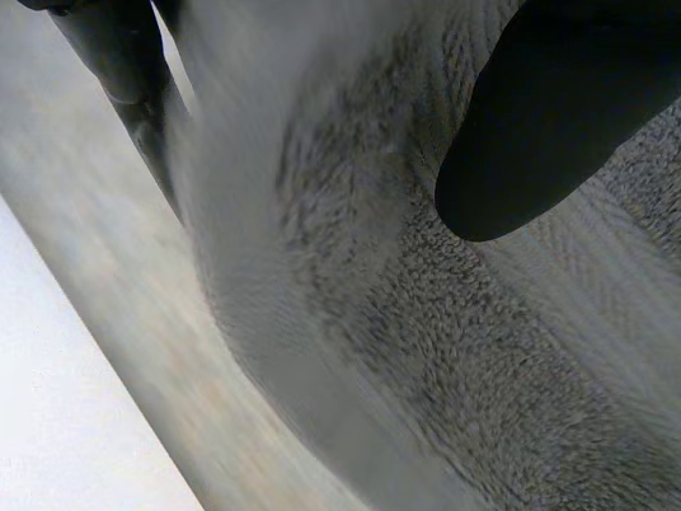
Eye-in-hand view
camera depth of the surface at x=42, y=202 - 29.4 inches
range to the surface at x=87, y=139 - 30.6 inches
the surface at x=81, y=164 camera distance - 29.8 inches
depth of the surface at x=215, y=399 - 22.1 inches
